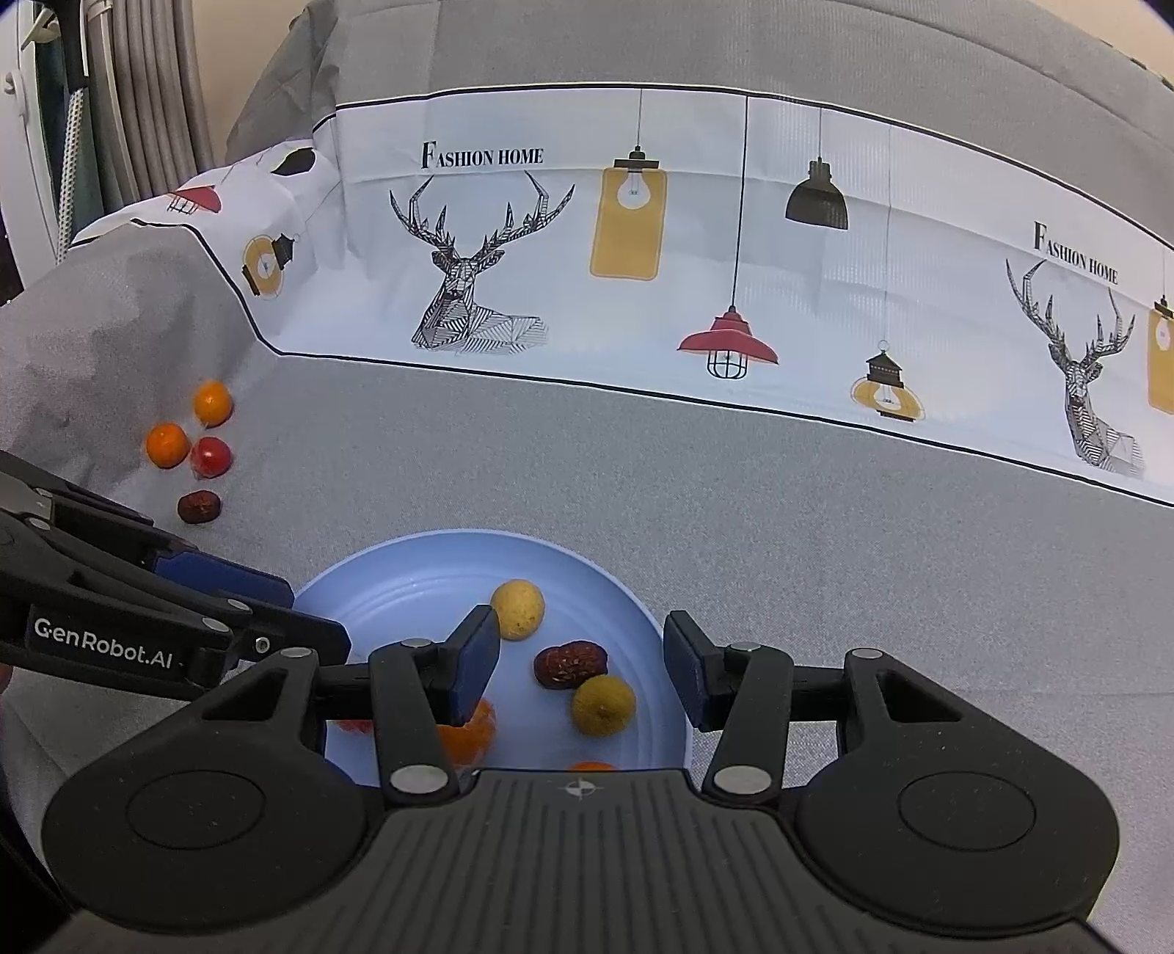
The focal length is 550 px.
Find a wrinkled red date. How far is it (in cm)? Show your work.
Pixel: (560, 667)
Endpoints: (535, 675), (607, 656)
Size in pixels = √((607 − 535)² + (675 − 656)²) = 74 px
Actual size ≈ 3.2 cm
Depth = focal length × actual size / size in pixels = 550 × 3.2 / 74 = 23.8 cm
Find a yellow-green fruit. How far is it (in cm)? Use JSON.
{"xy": [605, 700], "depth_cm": 20.9}
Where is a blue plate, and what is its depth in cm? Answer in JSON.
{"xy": [405, 588], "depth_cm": 26.7}
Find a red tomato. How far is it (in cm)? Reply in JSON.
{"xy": [210, 455], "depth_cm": 32.9}
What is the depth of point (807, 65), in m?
0.355
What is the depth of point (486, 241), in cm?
48.2
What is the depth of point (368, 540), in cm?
30.1
